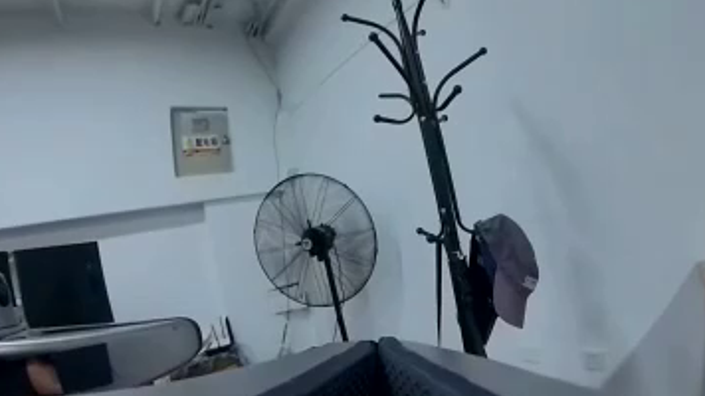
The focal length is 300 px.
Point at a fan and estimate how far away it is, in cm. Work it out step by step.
Pixel: (315, 232)
Edge pixels: (264, 201), (367, 279)
Size in pixels = sqrt((367 - 264)^2 + (279 - 201)^2) = 129 px
True size ≈ 81.6 cm
Distance = focal length * true size / size in pixels = 300 * 81.6 / 129 = 189.8 cm
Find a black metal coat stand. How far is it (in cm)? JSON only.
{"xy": [424, 105], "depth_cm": 84.6}
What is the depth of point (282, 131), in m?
2.871
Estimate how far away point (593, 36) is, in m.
0.972
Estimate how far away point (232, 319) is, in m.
2.324
